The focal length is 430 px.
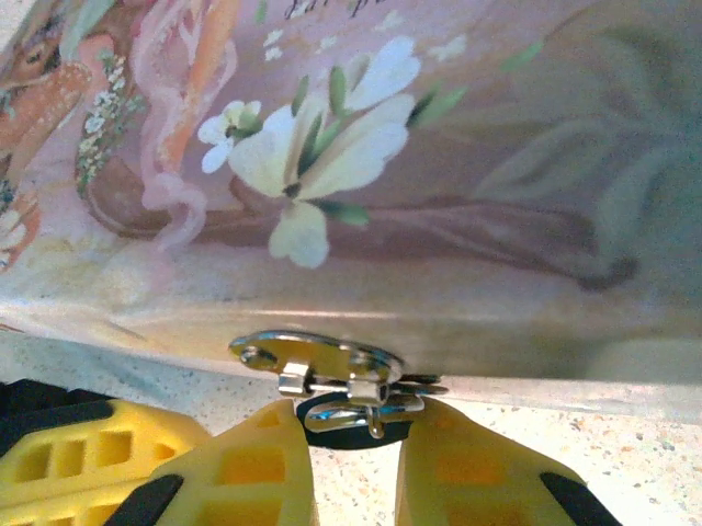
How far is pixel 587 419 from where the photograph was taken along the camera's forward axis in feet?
0.541

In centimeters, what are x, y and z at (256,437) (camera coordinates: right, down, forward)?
(-1.7, 3.0, 7.4)

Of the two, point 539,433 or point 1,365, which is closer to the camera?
point 539,433

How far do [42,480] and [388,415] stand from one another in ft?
0.354

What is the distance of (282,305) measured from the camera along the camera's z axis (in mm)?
62

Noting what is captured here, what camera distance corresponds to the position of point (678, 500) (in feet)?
0.501

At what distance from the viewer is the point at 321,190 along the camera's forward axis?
0.066 metres

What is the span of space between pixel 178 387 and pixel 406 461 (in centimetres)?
23.3

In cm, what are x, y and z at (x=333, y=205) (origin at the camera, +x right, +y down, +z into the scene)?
(-0.3, -0.9, 6.4)

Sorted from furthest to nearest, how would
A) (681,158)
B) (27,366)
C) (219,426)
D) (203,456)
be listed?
(27,366), (219,426), (203,456), (681,158)

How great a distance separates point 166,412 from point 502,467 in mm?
113

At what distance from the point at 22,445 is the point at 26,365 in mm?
284

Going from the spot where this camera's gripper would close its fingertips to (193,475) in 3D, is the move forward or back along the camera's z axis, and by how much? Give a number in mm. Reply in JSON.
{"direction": "back", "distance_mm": 29}

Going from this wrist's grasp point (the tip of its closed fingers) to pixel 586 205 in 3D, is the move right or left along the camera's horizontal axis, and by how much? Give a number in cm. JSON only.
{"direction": "right", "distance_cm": 2.5}

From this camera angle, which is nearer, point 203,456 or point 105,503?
point 203,456

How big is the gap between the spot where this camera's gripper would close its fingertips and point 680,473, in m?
0.136

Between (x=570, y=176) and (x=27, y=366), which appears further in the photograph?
(x=27, y=366)

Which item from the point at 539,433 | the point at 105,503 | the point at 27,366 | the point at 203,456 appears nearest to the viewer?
the point at 203,456

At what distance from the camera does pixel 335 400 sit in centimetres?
8.5

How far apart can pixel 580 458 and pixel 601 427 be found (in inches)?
0.59

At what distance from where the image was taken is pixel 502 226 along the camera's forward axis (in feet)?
0.171

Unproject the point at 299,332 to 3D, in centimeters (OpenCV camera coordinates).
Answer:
(-0.8, 1.0, 6.5)

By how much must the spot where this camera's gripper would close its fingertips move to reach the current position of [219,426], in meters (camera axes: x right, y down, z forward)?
(-0.080, 0.060, 0.159)

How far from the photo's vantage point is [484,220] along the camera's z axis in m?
0.053

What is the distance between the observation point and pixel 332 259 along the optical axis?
0.061 metres

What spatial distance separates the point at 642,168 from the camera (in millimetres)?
48
